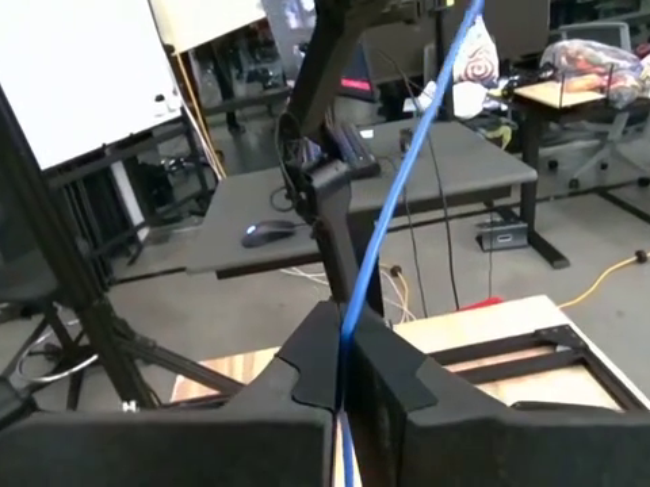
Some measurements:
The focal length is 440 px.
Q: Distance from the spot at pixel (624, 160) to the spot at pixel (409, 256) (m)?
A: 1.78
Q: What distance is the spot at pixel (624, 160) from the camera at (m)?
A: 3.15
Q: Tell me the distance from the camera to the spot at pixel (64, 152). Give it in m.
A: 2.45
